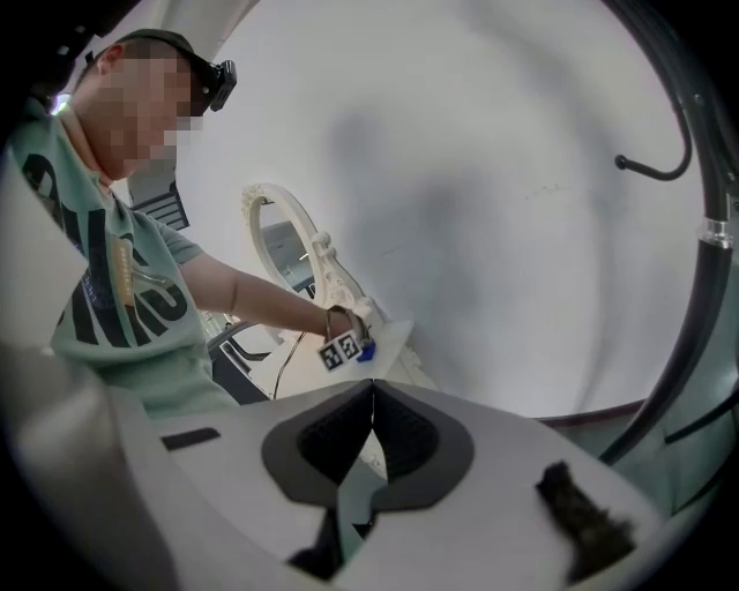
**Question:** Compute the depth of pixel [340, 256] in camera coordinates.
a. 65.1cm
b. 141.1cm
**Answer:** a. 65.1cm

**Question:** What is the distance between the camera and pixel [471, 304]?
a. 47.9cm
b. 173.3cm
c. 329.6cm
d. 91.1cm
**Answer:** a. 47.9cm

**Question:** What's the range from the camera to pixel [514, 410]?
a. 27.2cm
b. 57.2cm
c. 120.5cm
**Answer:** b. 57.2cm

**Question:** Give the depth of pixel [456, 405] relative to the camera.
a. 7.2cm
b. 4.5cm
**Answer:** a. 7.2cm

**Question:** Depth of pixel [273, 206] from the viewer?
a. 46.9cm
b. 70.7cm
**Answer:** b. 70.7cm

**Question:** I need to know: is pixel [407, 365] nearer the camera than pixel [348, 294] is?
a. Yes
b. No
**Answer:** a. Yes

